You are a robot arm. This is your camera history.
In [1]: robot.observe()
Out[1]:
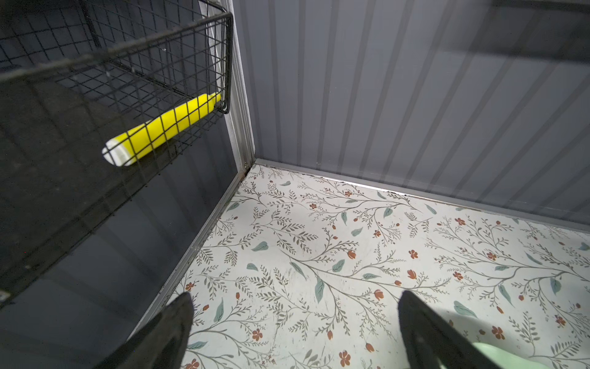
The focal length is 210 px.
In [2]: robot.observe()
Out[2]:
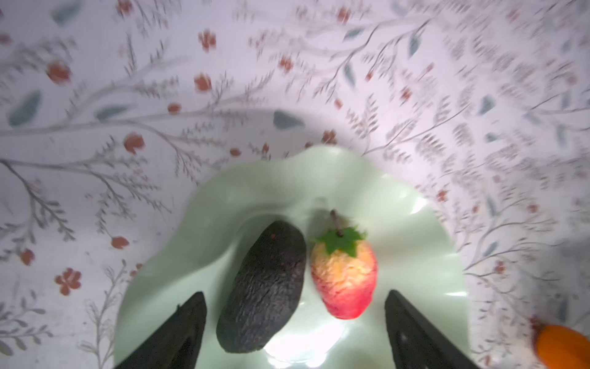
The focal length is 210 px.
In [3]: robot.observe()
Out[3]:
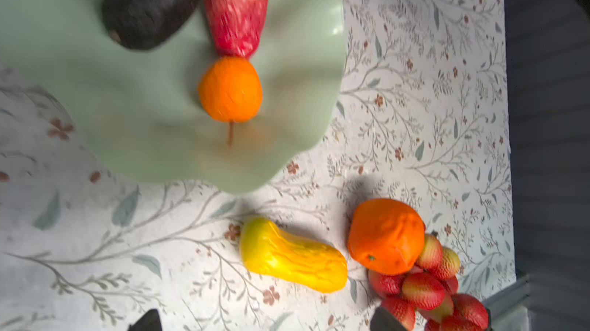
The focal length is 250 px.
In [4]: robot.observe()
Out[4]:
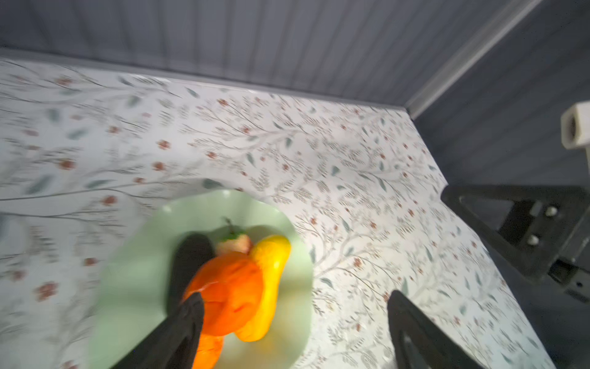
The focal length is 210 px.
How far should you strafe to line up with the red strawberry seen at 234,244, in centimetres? 7.6 left
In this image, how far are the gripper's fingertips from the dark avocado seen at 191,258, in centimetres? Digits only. 19.5
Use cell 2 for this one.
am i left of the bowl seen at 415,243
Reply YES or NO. YES
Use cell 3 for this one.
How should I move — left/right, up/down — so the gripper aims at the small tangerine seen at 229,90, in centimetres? 2.4 left / 6.2 up
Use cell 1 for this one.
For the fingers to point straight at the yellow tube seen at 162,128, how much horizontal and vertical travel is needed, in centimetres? 8.8 left / 5.7 up
